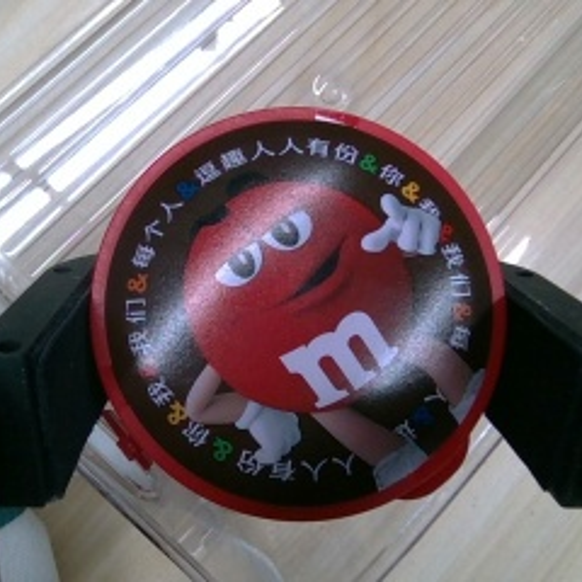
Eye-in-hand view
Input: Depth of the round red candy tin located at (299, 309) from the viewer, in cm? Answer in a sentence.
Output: The distance from the camera to the round red candy tin located at (299, 309) is 7.0 cm.
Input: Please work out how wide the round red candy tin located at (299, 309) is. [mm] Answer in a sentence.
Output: The round red candy tin located at (299, 309) is approximately 58 mm in width.
